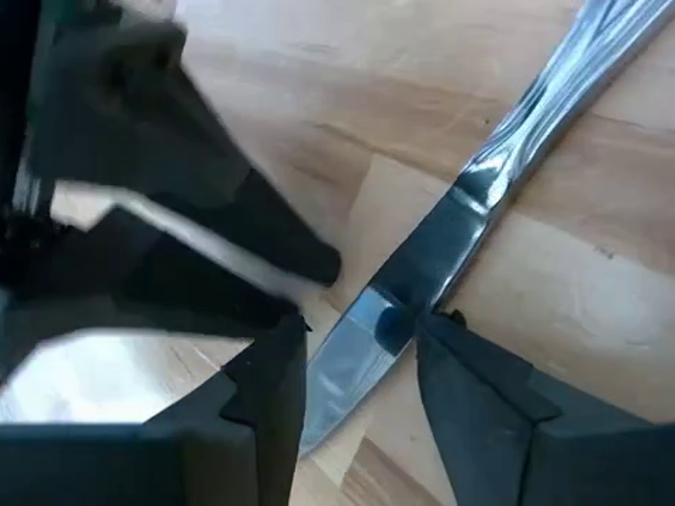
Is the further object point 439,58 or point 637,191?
point 439,58

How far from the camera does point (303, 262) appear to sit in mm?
121

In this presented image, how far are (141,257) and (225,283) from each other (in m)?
0.025

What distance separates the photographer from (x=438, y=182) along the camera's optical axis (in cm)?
11.0

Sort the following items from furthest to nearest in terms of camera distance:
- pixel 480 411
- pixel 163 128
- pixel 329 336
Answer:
1. pixel 329 336
2. pixel 163 128
3. pixel 480 411

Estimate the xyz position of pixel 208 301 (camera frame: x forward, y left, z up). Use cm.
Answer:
(12.5, 3.6, -1.3)

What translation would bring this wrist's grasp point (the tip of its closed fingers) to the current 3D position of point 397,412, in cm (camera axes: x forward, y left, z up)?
(0.4, -0.8, -2.0)

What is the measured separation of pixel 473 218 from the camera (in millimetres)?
101

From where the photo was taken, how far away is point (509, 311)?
0.098 metres

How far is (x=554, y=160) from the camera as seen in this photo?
0.093m

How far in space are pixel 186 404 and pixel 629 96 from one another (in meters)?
0.093

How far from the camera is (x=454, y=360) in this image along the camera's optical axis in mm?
81

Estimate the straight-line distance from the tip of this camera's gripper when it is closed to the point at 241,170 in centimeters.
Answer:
5.2

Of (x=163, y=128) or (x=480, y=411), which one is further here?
(x=163, y=128)

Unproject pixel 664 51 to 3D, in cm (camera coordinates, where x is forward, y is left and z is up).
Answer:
(8.2, -5.8, 3.6)

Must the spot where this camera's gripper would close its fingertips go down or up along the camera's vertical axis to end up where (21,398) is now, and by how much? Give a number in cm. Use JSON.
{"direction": "down", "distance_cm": 6.8}

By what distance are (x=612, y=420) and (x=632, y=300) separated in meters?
0.033

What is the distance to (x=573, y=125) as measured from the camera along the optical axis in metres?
0.091

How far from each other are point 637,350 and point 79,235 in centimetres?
13.5

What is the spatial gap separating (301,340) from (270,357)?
1.3 centimetres

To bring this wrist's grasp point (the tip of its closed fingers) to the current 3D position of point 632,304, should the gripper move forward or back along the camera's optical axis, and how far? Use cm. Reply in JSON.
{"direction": "back", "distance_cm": 2.5}

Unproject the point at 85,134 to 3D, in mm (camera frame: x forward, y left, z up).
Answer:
(93, 53, 25)

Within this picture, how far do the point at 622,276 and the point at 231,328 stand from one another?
0.306 ft

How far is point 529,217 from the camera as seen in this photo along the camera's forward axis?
95mm

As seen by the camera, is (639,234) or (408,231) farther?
(408,231)

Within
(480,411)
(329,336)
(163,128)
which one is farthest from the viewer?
(329,336)

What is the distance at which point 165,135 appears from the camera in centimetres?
10.1
